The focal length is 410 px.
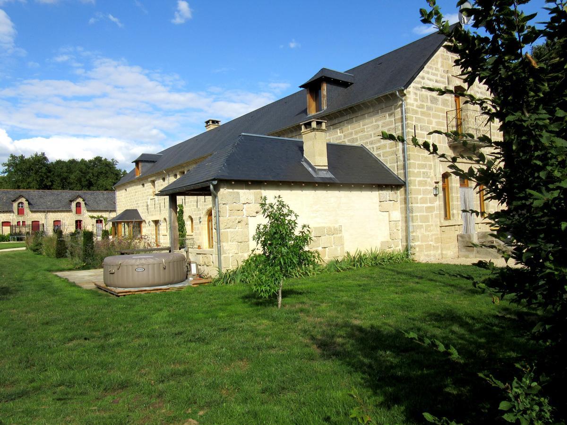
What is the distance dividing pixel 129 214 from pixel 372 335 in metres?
28.3

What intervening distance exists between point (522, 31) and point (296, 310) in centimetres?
579

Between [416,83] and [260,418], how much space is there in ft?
41.6

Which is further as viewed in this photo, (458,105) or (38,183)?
(38,183)

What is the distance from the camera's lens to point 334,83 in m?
17.0

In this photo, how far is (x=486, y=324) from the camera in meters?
5.73

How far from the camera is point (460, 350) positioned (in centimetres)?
467

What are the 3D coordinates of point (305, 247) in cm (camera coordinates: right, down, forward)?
(66, 103, 1195)

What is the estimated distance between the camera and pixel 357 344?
5.08 m

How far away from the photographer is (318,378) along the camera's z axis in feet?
13.4

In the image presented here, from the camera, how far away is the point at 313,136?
12.4m

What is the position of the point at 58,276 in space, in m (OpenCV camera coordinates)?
(-7.20, 2.07, 13.11)

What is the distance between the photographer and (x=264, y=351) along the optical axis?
5012 mm

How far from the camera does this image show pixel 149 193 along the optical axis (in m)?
29.0

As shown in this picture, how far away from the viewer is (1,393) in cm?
406

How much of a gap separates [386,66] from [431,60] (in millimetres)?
2245

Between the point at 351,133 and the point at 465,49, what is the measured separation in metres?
13.5

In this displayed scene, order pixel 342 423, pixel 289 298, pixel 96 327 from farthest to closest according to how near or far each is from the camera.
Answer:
pixel 289 298
pixel 96 327
pixel 342 423

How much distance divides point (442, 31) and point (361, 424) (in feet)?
7.91

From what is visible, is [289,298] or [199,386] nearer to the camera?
[199,386]

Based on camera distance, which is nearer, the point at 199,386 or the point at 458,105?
the point at 199,386

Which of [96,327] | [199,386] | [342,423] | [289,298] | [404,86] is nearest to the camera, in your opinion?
[342,423]

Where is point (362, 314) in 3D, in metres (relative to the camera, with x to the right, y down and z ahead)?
(1.27, 1.64, 6.59)
